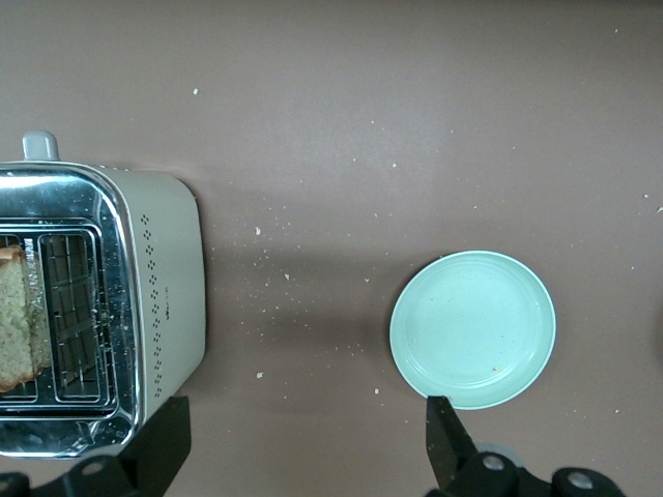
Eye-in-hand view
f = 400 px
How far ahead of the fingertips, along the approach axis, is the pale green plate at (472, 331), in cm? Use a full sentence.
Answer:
The forward offset of the pale green plate at (472, 331) from the gripper's fingertips along the gripper's pointing direction is 32.9 cm.
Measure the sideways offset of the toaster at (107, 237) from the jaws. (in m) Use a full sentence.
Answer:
The arm's lateral step to align the jaws with the toaster at (107, 237) is 0.165 m to the left.
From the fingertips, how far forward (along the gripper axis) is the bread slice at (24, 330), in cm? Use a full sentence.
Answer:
The along-axis distance from the fingertips to the bread slice at (24, 330) works out to 14.8 cm.
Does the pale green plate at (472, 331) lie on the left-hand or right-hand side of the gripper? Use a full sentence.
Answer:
Horizontally, the pale green plate at (472, 331) is offset from the gripper to the right.
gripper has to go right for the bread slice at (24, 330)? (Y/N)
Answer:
N.
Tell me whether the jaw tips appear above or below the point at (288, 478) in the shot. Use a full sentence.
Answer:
The jaw tips appear above the point at (288, 478) in the shot.
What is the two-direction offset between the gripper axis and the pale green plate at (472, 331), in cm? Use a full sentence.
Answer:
In gripper coordinates, pointing the fingers straight at the pale green plate at (472, 331) calls for a shift of 18.1 cm to the right and 6.5 cm down.
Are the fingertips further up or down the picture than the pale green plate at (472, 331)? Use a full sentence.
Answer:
The fingertips are further down in the picture.
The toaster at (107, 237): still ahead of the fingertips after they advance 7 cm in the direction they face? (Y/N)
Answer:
Y.
